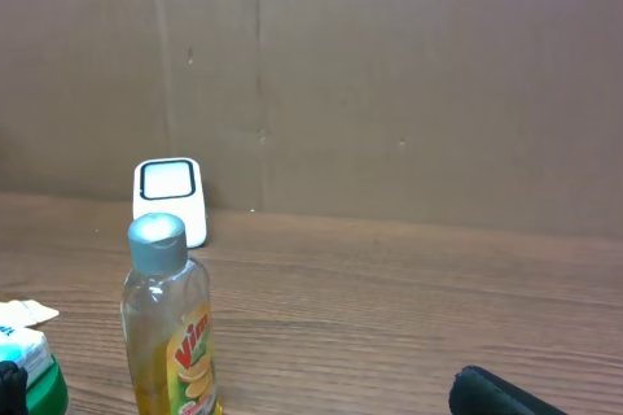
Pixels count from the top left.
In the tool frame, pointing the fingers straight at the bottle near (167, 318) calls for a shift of 4.8 cm to the left and 7.1 cm down.
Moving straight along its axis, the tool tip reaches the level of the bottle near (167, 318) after 12.2 cm.
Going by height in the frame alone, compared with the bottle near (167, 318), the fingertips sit lower.
